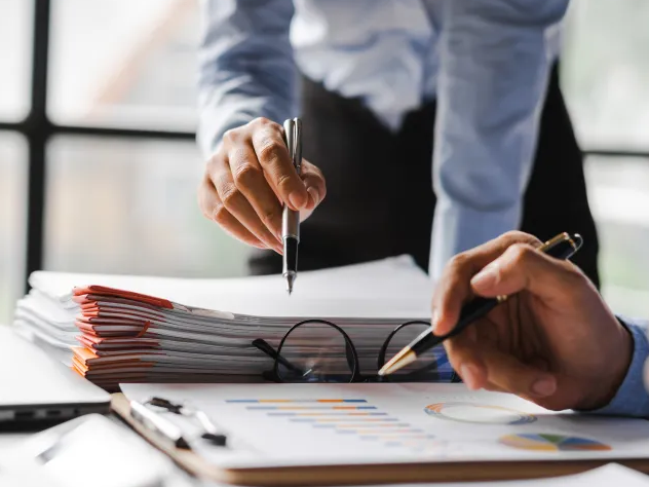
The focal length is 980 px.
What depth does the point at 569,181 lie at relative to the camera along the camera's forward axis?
6.18ft

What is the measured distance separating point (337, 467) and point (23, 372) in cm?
35

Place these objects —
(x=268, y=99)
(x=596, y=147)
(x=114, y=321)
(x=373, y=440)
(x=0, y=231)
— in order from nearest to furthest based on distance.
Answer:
(x=373, y=440), (x=114, y=321), (x=268, y=99), (x=0, y=231), (x=596, y=147)

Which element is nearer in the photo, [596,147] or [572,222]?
[572,222]

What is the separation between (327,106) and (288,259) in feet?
2.57

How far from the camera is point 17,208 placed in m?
2.56

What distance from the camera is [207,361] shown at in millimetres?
931

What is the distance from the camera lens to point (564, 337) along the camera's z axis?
866mm

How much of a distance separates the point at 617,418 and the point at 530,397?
0.08 meters

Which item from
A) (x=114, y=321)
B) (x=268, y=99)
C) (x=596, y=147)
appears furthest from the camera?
(x=596, y=147)

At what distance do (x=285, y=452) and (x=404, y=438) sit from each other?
0.11m

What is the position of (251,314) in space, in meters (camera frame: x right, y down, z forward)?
(-0.07, 0.07, 0.95)

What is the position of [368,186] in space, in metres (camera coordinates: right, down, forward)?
(0.08, -0.10, 1.78)

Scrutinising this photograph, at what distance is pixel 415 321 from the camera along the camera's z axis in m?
1.00

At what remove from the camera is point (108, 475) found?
60cm

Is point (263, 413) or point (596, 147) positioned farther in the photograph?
point (596, 147)

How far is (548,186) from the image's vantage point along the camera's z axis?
1.88 m

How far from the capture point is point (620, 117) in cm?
393

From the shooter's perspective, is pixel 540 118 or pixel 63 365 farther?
pixel 540 118

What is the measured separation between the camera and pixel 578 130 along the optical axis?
369 centimetres

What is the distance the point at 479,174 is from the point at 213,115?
1.57 feet

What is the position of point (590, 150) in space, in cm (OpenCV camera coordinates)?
(96, -33, 357)

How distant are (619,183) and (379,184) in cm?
241
